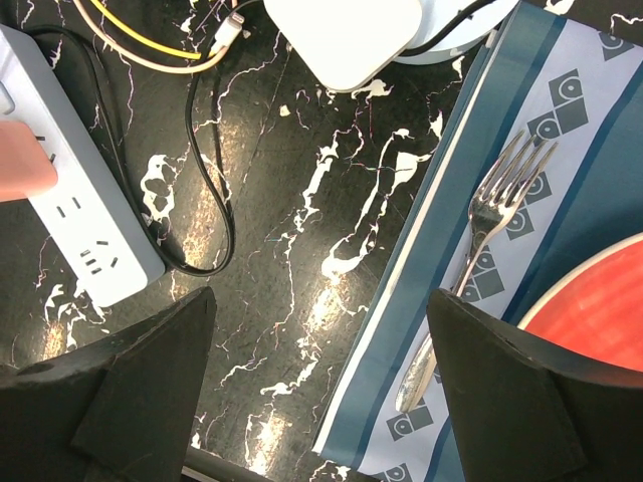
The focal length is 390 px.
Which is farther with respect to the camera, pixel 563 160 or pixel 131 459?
pixel 563 160

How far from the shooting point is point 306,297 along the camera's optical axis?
0.26 metres

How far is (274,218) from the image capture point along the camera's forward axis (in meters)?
0.25

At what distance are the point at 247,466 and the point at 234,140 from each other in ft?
0.80

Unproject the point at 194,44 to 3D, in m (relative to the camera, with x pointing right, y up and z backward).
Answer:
(-0.079, 0.120, -0.234)

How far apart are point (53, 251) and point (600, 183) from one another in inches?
14.03

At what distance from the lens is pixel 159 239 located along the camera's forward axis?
26.5 centimetres

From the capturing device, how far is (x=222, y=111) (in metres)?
0.24

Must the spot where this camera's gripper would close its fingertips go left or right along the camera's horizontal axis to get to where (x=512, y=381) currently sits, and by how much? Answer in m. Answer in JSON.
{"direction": "right", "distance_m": 0.041}

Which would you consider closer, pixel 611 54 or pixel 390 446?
pixel 611 54

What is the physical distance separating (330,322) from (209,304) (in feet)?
0.44

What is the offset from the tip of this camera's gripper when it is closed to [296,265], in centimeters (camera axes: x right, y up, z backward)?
(-1.7, 0.6, -10.9)

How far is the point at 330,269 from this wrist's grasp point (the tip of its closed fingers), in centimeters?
10.7

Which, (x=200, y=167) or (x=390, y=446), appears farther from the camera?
(x=390, y=446)

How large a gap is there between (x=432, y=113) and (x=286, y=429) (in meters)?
0.24

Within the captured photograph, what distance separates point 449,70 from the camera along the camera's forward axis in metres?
0.22

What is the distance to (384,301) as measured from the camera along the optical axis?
25.4 centimetres

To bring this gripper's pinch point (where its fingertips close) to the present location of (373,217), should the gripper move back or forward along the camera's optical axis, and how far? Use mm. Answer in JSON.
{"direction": "forward", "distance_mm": 96}

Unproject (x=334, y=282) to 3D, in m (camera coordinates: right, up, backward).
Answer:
(0.006, -0.024, -0.258)

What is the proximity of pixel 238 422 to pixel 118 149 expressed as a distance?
210mm

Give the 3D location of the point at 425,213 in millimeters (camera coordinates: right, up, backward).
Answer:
(61, 19, -239)

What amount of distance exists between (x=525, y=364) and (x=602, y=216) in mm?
196

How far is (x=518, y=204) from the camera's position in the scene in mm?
229

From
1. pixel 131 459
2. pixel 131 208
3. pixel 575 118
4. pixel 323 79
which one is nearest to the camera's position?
pixel 131 459

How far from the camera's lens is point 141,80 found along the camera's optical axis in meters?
0.24

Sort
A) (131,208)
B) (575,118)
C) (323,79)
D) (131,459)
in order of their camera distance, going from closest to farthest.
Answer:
(131,459) < (323,79) < (575,118) < (131,208)

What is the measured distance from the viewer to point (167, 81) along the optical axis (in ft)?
0.79
